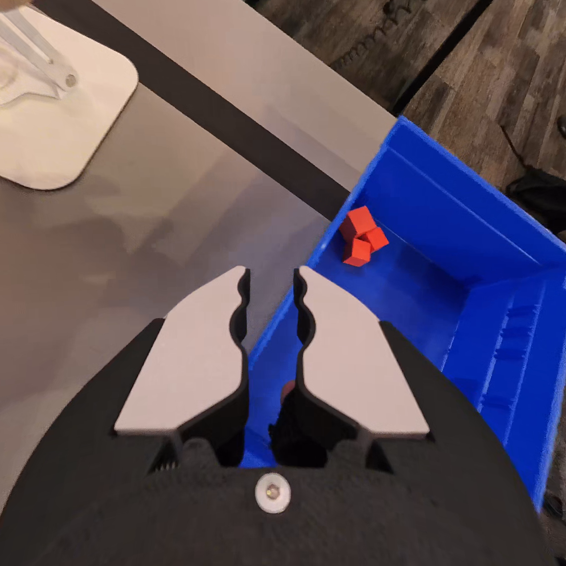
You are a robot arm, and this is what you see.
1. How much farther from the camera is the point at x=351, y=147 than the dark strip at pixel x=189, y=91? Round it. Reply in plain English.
About 0.05m.
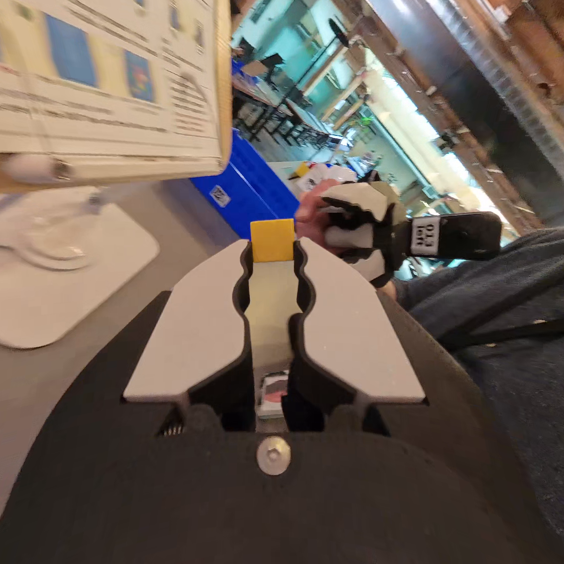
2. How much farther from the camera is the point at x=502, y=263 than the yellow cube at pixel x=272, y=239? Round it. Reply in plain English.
About 0.24m.
